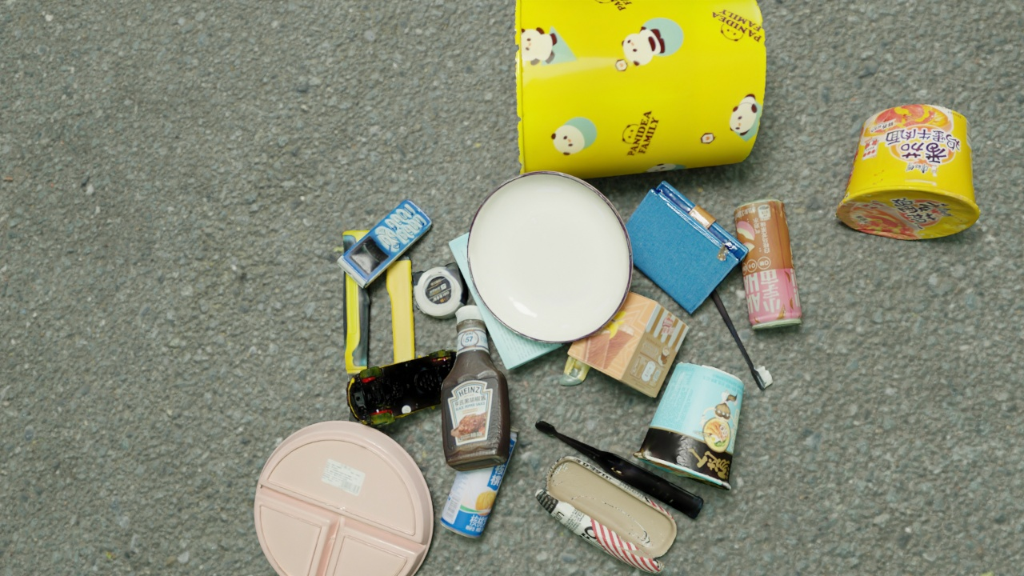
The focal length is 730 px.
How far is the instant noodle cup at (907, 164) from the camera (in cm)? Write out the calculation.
Opposite edges: (836, 211), (979, 211)
True size: about 16.0 cm
Size in pixels = 979 - 836 = 143 px
Distance = focal length * true size / size in pixels = 730 * 16.0 / 143 = 81.7 cm
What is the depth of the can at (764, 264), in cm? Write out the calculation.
Opposite edges: (757, 200), (778, 326)
True size: about 14.9 cm
Size in pixels = sqrt((778 - 757)^2 + (326 - 200)^2) = 128 px
Distance = focal length * true size / size in pixels = 730 * 14.9 / 128 = 85.0 cm
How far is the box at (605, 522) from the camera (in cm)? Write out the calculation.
Opposite edges: (547, 475), (670, 548)
True size: about 16.5 cm
Size in pixels = sqrt((670 - 547)^2 + (548 - 475)^2) = 143 px
Distance = focal length * true size / size in pixels = 730 * 16.5 / 143 = 84.2 cm
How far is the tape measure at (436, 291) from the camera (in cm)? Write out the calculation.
Opposite edges: (442, 266), (442, 319)
True size: about 6.7 cm
Size in pixels = 319 - 266 = 53 px
Distance = focal length * true size / size in pixels = 730 * 6.7 / 53 = 92.3 cm
